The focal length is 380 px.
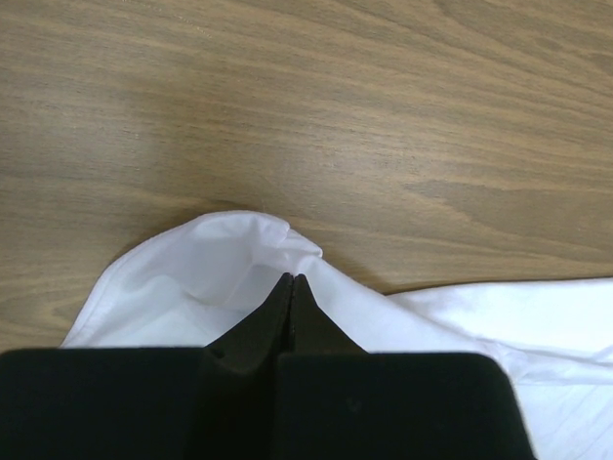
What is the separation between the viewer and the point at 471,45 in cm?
20.1

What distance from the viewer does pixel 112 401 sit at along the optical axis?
3.1 centimetres

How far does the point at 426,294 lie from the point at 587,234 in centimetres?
13.3

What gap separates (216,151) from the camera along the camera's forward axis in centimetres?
17.6

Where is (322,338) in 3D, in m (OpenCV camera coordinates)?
(0.004, 0.024, 0.085)

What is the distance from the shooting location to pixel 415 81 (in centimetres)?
19.6

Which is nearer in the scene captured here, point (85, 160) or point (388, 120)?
point (85, 160)

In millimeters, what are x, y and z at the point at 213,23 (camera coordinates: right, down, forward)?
(-40, -88, 163)

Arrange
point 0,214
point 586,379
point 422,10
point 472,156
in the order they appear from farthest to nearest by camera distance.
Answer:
point 586,379
point 472,156
point 422,10
point 0,214

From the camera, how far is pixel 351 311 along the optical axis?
0.688 ft

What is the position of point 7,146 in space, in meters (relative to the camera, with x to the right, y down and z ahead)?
(-0.119, -0.033, 0.152)

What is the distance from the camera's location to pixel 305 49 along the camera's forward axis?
0.578ft

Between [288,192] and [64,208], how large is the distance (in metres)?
0.099

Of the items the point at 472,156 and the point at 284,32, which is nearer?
the point at 284,32

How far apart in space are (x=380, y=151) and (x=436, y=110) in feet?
0.128

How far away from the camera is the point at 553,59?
0.218 meters

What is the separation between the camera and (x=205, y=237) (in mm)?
182

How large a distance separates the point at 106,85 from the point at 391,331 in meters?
0.189

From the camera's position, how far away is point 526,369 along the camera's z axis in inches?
10.49

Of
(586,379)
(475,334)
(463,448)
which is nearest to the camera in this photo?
(463,448)

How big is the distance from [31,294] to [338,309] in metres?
0.145

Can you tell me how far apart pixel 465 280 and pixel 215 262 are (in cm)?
15.5
